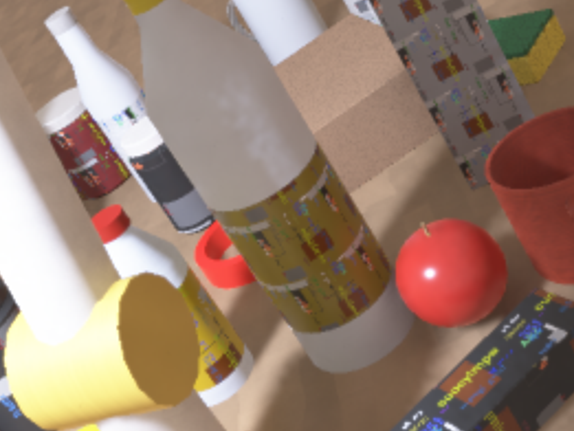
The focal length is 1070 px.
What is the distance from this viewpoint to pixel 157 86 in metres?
0.678

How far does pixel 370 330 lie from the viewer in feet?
2.500

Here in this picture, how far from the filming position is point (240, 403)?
0.813 metres

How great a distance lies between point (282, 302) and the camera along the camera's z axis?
75.8 centimetres

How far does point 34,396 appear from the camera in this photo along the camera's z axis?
61.6 cm

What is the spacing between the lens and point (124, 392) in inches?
23.31

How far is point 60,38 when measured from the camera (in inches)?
42.79

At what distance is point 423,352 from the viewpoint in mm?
755
